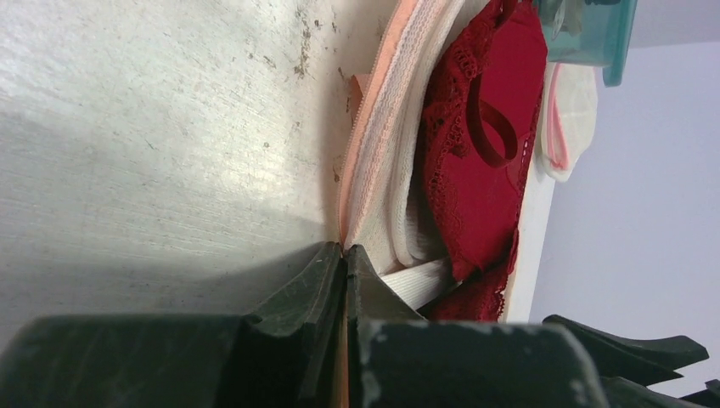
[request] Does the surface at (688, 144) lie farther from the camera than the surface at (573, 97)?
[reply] yes
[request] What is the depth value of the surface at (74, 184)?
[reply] 3.0 inches
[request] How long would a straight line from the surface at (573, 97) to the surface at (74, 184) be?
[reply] 20.8 inches
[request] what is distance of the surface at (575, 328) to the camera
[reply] 11.0 inches
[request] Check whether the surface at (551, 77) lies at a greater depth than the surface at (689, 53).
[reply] no
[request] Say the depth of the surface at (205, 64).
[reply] 3.8 inches
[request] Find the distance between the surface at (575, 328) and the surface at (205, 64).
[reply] 12.0 inches
